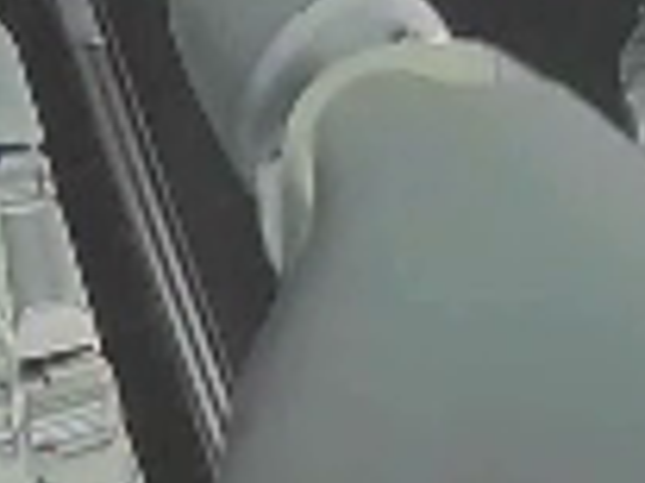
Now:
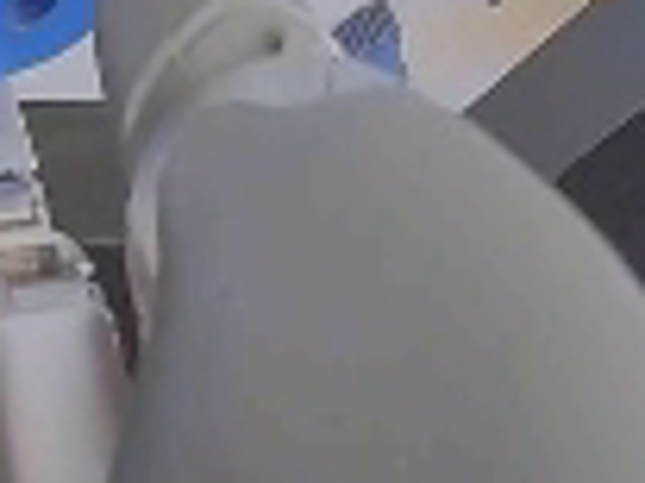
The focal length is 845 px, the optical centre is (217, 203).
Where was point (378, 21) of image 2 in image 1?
out of view
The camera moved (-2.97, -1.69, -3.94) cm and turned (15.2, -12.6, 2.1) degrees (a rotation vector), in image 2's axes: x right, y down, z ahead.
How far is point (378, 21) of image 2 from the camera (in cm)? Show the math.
Same point in image 1: out of view, so can't triangulate
Depth by eye ≈ 25.3 cm
